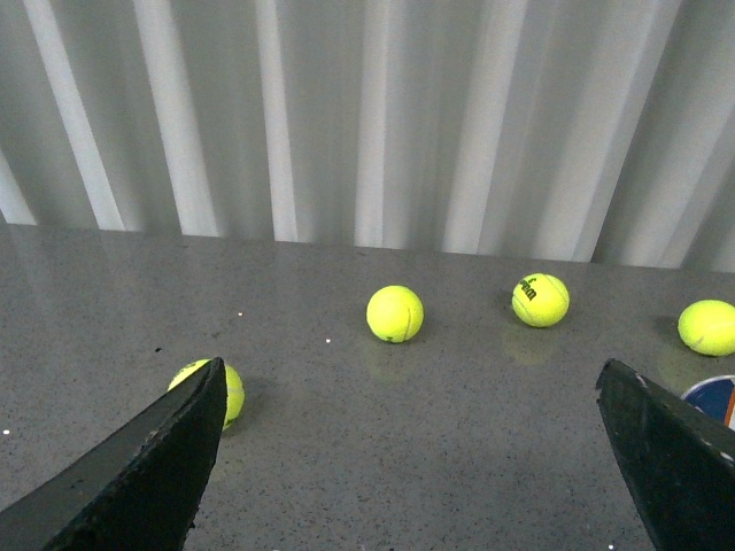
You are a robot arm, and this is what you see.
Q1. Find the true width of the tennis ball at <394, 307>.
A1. About 6.6 cm, judging by the image.

